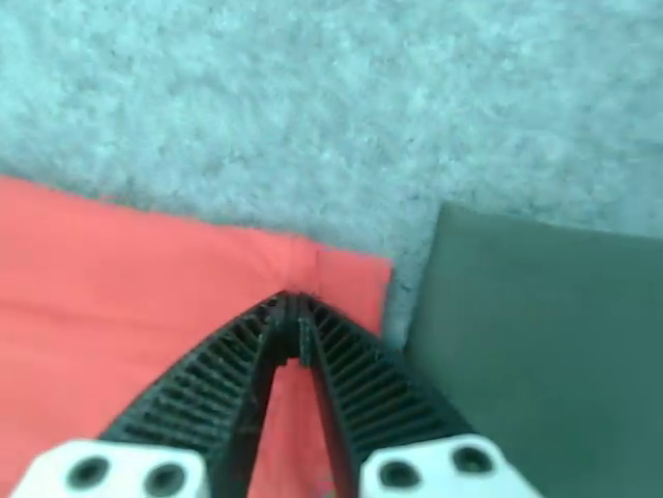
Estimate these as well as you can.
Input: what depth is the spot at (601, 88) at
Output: Around 121 mm.
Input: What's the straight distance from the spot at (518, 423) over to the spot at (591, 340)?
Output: Around 29 mm.
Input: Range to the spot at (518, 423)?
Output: Around 127 mm.
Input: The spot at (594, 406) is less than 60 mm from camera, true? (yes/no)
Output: No.
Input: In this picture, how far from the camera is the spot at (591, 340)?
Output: Around 122 mm.
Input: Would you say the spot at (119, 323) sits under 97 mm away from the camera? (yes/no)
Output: No.
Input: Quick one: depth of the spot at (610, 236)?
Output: Around 117 mm.
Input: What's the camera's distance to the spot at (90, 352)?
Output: Around 127 mm.
